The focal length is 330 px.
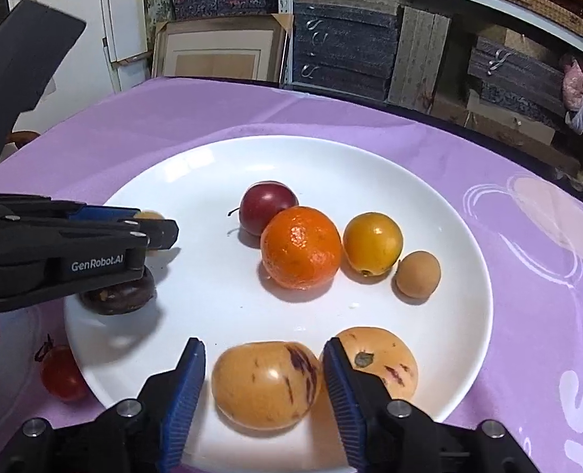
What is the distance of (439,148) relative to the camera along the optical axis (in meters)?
0.37

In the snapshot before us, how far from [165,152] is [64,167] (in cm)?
15.7

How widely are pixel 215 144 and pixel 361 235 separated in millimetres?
152

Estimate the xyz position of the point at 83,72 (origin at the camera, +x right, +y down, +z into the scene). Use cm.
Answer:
(-84.0, -71.5, 103.5)

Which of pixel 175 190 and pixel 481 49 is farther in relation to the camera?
pixel 481 49

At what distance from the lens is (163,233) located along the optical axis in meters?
0.18

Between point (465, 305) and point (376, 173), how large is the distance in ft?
0.43

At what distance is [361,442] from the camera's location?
0.217 ft

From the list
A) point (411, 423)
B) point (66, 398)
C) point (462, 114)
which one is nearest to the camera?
point (411, 423)

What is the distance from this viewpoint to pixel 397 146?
0.36 metres

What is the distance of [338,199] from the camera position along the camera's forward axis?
0.26 metres

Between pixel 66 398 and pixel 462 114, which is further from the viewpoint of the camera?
pixel 462 114

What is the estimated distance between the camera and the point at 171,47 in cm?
120.0

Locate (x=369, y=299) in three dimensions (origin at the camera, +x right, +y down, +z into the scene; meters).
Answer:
(0.048, 0.037, 0.191)

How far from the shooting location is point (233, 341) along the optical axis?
0.547 ft

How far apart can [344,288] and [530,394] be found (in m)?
0.15

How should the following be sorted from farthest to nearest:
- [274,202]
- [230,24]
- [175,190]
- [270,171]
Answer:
[230,24] > [270,171] > [175,190] > [274,202]

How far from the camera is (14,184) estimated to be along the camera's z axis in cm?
30.5

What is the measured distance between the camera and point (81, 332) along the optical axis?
134 mm

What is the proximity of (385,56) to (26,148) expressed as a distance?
44.28 inches

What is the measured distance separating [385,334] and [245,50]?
1252 millimetres

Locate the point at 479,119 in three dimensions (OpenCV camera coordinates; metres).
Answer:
(0.662, -0.422, 0.953)
